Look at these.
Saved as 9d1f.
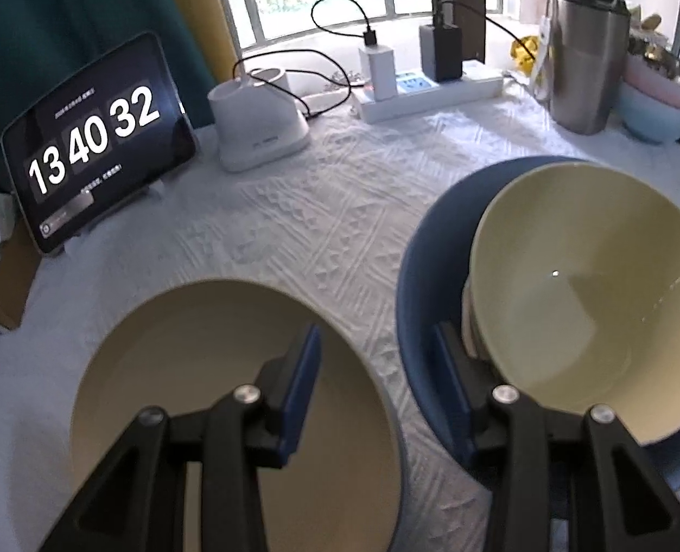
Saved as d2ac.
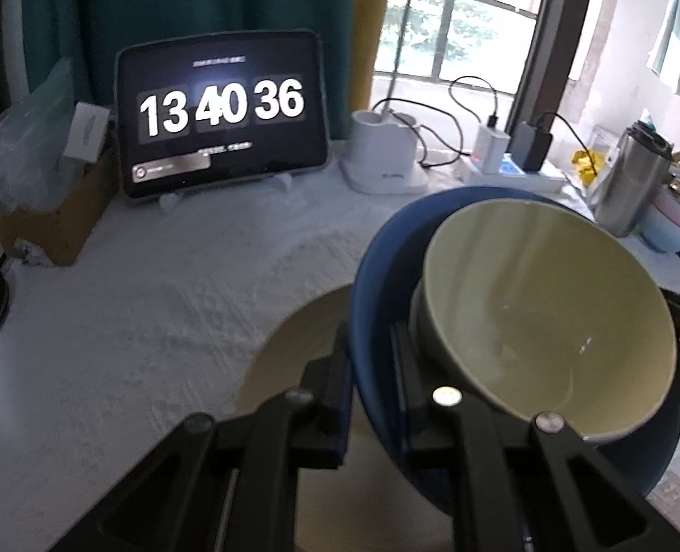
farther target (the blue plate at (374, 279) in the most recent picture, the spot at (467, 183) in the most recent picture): The spot at (467, 183) in the most recent picture.
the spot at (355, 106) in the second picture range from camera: 40.3 centimetres.
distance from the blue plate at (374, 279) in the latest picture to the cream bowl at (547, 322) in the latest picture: 10.1 centimetres.
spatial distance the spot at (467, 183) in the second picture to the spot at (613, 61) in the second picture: 230.7 centimetres.
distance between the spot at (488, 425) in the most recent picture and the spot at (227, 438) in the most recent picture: 6.4 centimetres.
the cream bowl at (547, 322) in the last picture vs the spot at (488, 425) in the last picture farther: The cream bowl at (547, 322) in the last picture.
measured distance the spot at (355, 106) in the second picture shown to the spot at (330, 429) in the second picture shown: 42.1 centimetres.
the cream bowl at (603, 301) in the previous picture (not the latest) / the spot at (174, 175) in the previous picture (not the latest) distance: 40.1 centimetres.
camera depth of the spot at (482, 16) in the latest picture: 138.8 centimetres.
